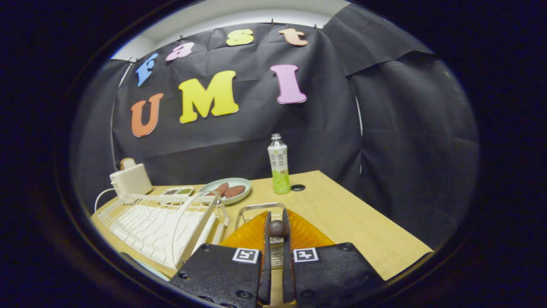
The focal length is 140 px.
Operator: Distance to the tea bottle at (278, 164) exceeds distance to the orange plate at (307, 233) by how much in m?
Robot: 0.307 m
Operator: Tell me whether point (316, 67) is closer to the camera than the table at (342, 214). (yes/no)
Robot: no
Operator: which one closer to camera, point (377, 138) or point (191, 215)?
Robot: point (191, 215)
Operator: How far does the small tray at (177, 191) lie from the point of view of this shot in m?
Robot: 0.474 m
